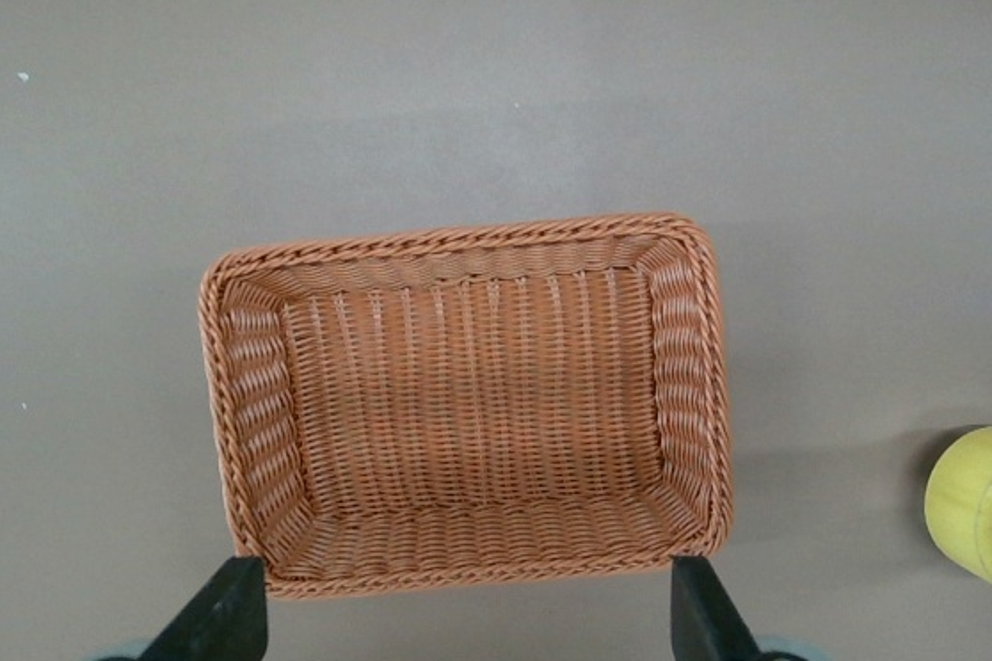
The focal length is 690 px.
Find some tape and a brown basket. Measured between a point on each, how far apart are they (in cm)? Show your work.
Tape: at (976, 473), depth ≈ 48.3 cm
Brown basket: at (482, 402), depth ≈ 51.4 cm
Difference in the image plane ≈ 35.4 cm
Depth difference = 51.4 - 48.3 = 3.1 cm
Distance = sqrt(difference in the image plane^2 + depth difference^2) = sqrt(35.4^2 + 3.1^2) = 35.5 cm
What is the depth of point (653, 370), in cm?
51.1
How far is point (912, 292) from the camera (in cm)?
51.8
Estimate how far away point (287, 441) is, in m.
0.505
